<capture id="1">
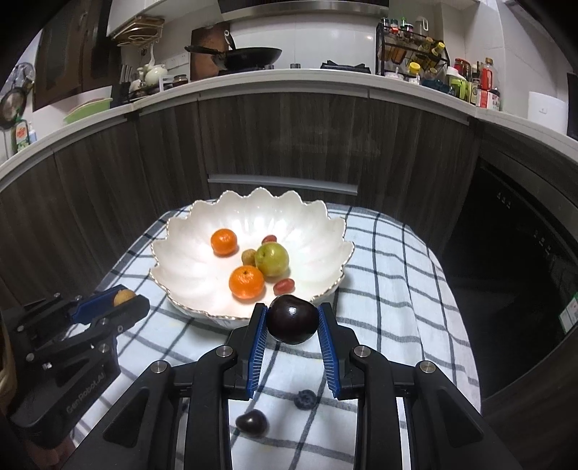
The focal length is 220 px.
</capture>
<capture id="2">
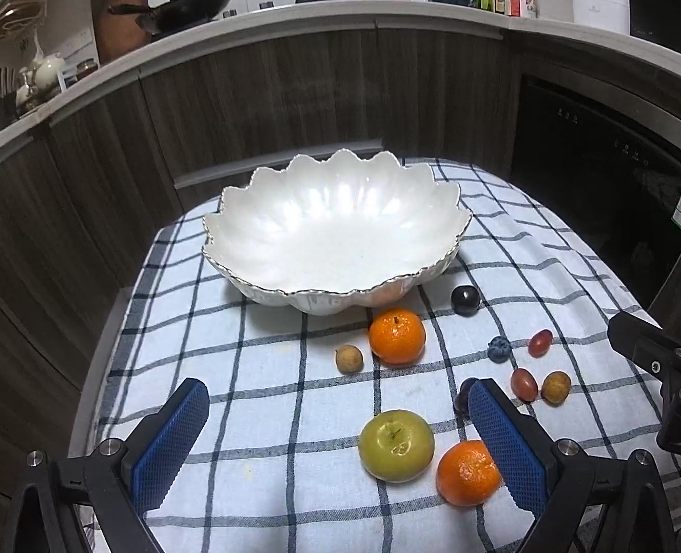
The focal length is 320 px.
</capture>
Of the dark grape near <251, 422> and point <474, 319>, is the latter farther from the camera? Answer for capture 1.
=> Yes
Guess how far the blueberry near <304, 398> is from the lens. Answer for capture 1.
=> 0.180 meters
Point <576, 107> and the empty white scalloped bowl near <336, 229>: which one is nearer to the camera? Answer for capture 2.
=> The empty white scalloped bowl near <336, 229>
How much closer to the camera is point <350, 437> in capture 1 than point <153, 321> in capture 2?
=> 0.152 meters
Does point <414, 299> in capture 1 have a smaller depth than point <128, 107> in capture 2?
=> Yes
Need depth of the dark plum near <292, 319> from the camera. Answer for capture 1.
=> 0.108 meters
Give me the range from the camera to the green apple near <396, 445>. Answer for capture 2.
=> 0.162 meters
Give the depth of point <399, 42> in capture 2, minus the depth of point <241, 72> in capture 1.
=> -0.102 meters
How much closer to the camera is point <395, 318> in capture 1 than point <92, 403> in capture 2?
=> 0.428 meters
